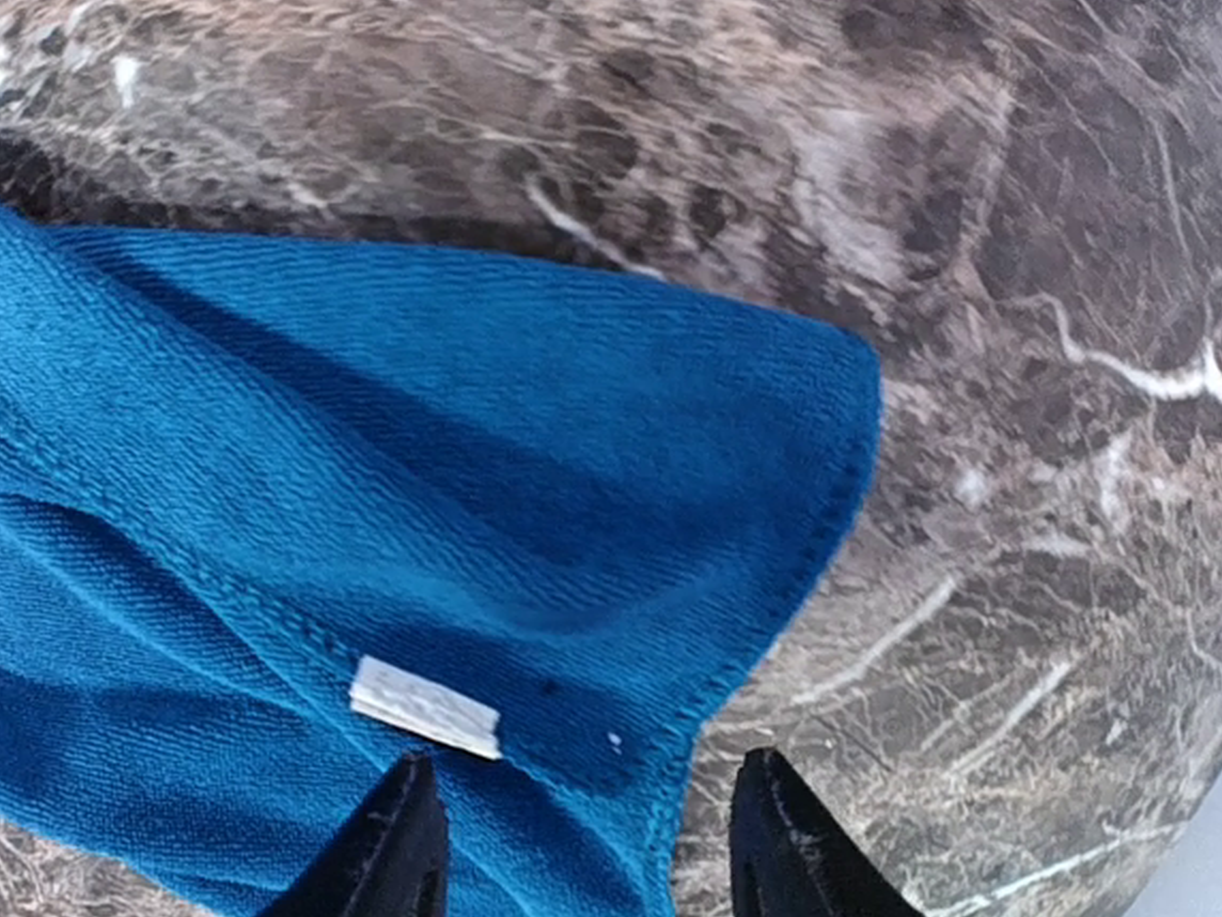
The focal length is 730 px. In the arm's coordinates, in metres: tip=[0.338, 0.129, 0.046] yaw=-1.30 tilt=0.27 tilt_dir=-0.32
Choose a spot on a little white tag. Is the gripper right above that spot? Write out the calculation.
Little white tag: pixel (389, 695)
Going straight down, the gripper lands at: (568, 695)
Gap right in the image ≈ -0.029 m
Gap up in the image ≈ 0.005 m
Image right, in the arm's axes = (cos(yaw), sin(yaw)) = (cos(-1.30), sin(-1.30)) = (0.267, -0.964)
Image up, in the arm's axes = (-sin(yaw), cos(yaw)) = (0.964, 0.267)
Move = gap right × image right + gap up × image up = -0.029 × (0.267, -0.964) + 0.005 × (0.964, 0.267) = (-0.003, 0.029) m
Goal = tip + move = (0.338, 0.129) + (-0.003, 0.029) = (0.335, 0.158) m
Length of the move = √((-0.003)² + 0.029²) = 0.029 m
Lined up (within 0.02 m)? 0.029 ≥ 0.02, so no
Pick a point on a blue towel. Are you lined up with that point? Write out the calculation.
Blue towel: pixel (229, 467)
Going straight down, the gripper lands at: (568, 695)
Gap right in the image ≈ -0.048 m
Gap up in the image ≈ 0.043 m
Image right, in the arm's axes = (cos(yaw), sin(yaw)) = (cos(-1.30), sin(-1.30)) = (0.267, -0.964)
Image up, in the arm's axes = (-sin(yaw), cos(yaw)) = (0.964, 0.267)
Move = gap right × image right + gap up × image up = -0.048 × (0.267, -0.964) + 0.043 × (0.964, 0.267) = (0.029, 0.058) m
Goal = tip + move = (0.338, 0.129) + (0.029, 0.058) = (0.367, 0.187) m
Length of the move = √(0.029² + 0.058²) = 0.065 m
Lined up (within 0.02 m)? 0.065 ≥ 0.02, so no
